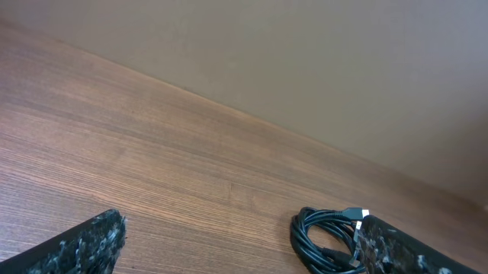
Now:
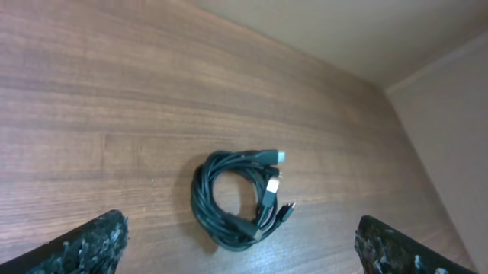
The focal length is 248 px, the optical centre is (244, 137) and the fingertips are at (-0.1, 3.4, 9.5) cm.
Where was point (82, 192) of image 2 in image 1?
[218, 210]
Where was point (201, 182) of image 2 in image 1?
[299, 223]
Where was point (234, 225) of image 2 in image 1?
[331, 256]
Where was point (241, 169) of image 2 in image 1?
[330, 227]
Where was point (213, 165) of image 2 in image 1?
[307, 215]
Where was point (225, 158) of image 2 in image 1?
[316, 212]
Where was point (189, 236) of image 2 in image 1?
[290, 263]
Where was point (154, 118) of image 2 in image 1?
[260, 181]
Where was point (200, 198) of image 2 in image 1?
[301, 234]
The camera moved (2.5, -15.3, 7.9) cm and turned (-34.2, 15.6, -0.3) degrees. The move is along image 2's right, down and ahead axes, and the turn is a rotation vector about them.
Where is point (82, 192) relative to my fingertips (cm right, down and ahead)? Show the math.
Same point in image 1: (218, 210)
Lens distortion: small
Without the rotation = (218, 210) rotated by (34.2, -15.6, 0.3) degrees = (143, 56)
Disparity in y = 56 − 192 = -136 px
Pixels from centre = 56 − 137 = -81 px
Depth = (focal length × move down − pixels from centre × move ahead) / disparity = (248 × (-15.3) − (-81) × 7.9) / (-136) = (-3794.4 − (-639.9)) / (-136) = -3154.5 / (-136) = 23.2 cm
Right of the camera ≈ -15.3 cm
Down from the camera ≈ 5.2 cm
From the fingertips = (right, down, depth) − fingertips = (-15.3, 5.2, 23.2) − (-0.1, 3.4, 9.5) = (-15.2, 1.8, 13.7) cm
Between the fingers? no
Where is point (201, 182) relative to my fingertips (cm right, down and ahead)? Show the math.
Same point in image 1: (299, 223)
Lens distortion: small
Without the rotation = (299, 223) rotated by (34.2, -15.6, 0.3) degrees = (228, 69)
Disparity in y = 69 − 182 = -113 px
Pixels from centre = 69 − 137 = -68 px
Depth = (focal length × move down − pixels from centre × move ahead) / disparity = (248 × (-15.3) − (-68) × 7.9) / (-113) = (-3794.4 − (-537.2)) / (-113) = -3257.2 / (-113) = 28.8 cm
Right of the camera = (x − centre x) × depth / focal length = (201 − 244) × 28.8 / 248 = -5.0 cm
Down from the camera = (y − centre y) × depth / focal length = (182 − 137) × 28.8 / 248 = 5.2 cm
From the fingertips = (right, down, depth) − fingertips = (-5.0, 5.2, 28.8) − (-0.1, 3.4, 9.5) = (-4.9, 1.8, 19.3) cm
Between the fingers? no
